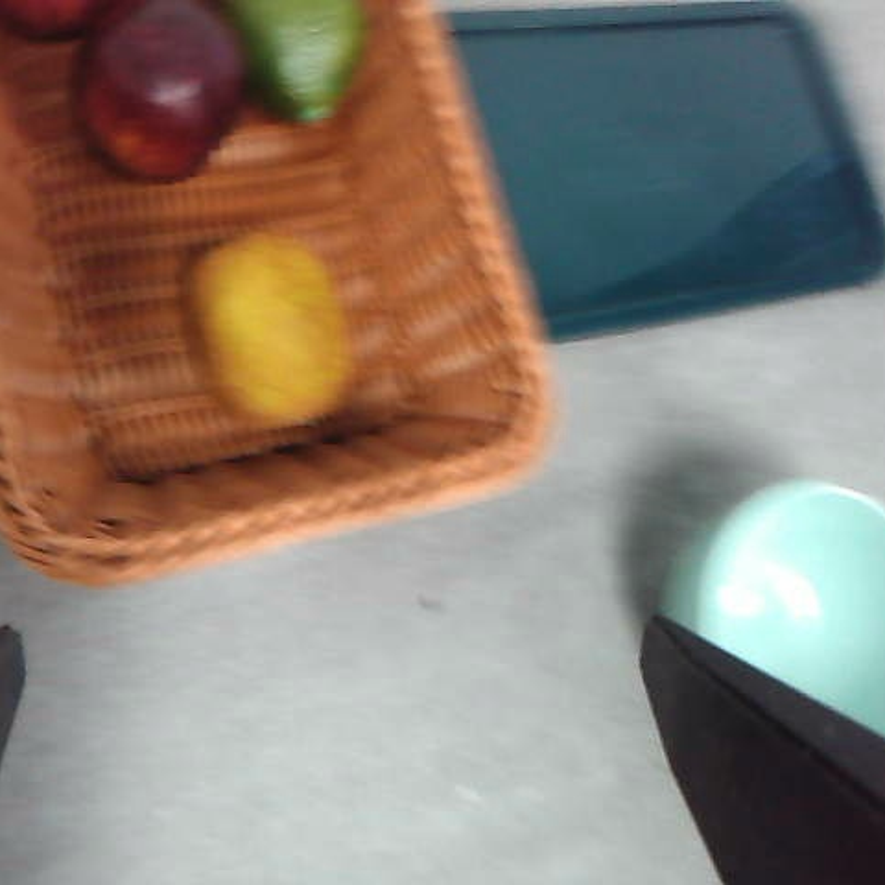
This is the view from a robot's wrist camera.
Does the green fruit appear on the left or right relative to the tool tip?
left

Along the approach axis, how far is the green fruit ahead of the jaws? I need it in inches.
9.6 inches

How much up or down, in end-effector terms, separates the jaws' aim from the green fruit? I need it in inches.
4.0 inches up

